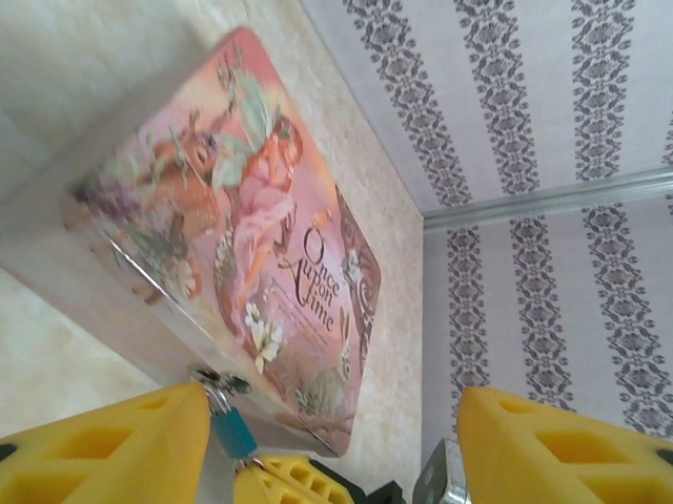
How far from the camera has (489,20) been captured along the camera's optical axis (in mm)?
559

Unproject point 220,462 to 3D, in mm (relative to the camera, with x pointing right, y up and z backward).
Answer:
(-79, -150, -297)

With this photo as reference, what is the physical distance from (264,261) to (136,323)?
2.95 inches

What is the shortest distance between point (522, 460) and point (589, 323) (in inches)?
31.12

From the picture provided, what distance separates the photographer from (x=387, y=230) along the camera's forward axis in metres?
0.685

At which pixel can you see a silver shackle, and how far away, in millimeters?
(219, 399), 219 millimeters

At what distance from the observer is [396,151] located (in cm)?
79.2

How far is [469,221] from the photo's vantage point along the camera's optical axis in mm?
919

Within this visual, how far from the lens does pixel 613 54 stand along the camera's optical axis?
581 mm

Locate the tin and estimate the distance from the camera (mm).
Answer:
(242,231), 223 mm

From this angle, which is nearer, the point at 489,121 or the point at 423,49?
the point at 423,49

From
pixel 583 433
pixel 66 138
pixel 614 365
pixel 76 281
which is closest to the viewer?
pixel 583 433

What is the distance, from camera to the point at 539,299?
2.561ft

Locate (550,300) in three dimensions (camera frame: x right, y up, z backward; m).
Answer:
(0.415, -0.085, -0.771)

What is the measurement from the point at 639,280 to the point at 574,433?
0.815 metres

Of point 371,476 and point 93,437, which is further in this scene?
point 371,476

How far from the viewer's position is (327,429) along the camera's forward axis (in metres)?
0.270

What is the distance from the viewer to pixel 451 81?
2.124 ft
